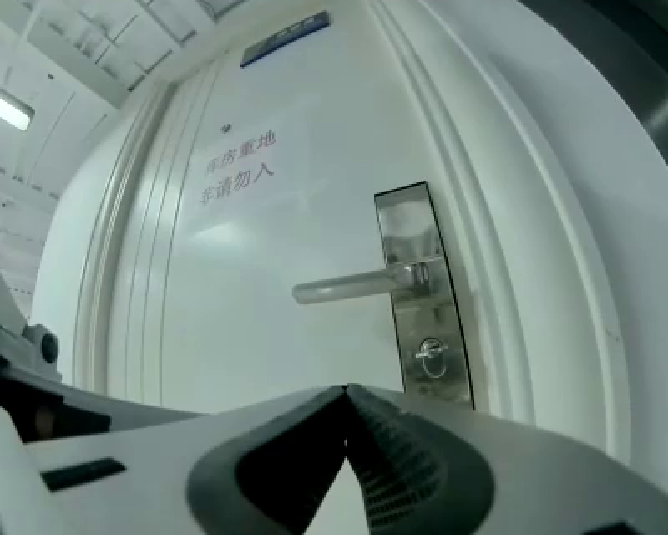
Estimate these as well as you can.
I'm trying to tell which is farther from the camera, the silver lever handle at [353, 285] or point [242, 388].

point [242, 388]

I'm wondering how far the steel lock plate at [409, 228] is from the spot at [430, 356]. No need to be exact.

14 centimetres

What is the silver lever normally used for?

It is normally pressed down to unlatch a door so that it can be opened.

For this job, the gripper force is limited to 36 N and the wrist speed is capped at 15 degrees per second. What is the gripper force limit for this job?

36 N

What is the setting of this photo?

The photo shows an indoor area in front of a white door, beneath a white ceiling with a light.

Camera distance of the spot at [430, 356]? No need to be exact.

23 centimetres

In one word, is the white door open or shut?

Shut

